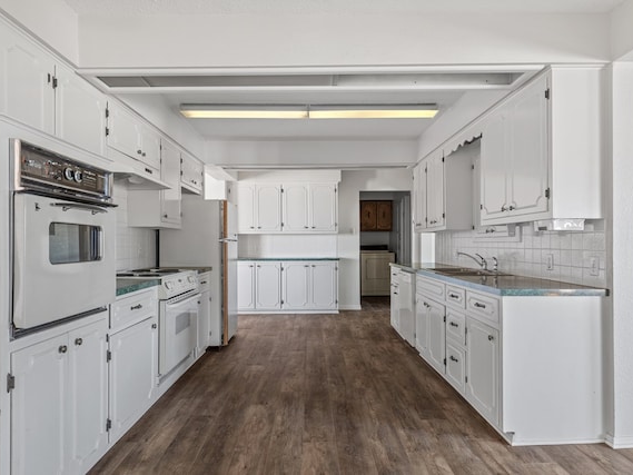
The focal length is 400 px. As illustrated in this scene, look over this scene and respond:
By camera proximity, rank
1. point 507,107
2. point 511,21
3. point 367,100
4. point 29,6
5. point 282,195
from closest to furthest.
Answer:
point 29,6, point 511,21, point 507,107, point 367,100, point 282,195

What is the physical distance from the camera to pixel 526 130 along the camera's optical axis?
261cm

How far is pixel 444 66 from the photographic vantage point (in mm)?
2366

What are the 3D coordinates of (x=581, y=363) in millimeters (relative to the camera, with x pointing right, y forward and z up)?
(1541, 2345, -732)

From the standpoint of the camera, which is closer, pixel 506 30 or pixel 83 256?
pixel 83 256

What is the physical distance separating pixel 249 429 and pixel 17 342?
1488 mm

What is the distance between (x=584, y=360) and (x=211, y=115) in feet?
11.4

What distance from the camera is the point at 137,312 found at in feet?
8.54

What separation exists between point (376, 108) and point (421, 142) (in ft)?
4.36

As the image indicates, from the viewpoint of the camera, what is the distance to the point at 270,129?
446 centimetres

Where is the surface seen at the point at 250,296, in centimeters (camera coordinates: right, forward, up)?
(-106, 643, -95)

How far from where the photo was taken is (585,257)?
2.57 m

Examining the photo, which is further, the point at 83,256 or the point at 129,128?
the point at 129,128

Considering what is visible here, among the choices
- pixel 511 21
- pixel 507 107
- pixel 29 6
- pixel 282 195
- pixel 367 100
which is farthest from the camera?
pixel 282 195

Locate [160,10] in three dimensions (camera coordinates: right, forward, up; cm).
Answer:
(-91, 230, 132)

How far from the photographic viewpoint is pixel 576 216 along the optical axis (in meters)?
2.35

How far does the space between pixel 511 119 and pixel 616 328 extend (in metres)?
1.48

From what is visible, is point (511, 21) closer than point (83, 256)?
No

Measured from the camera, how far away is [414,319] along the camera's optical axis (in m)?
4.26

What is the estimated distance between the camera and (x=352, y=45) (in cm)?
237

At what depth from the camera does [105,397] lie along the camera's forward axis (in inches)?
84.8

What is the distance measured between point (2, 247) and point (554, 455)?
2.84 metres

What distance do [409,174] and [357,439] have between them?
5.34m
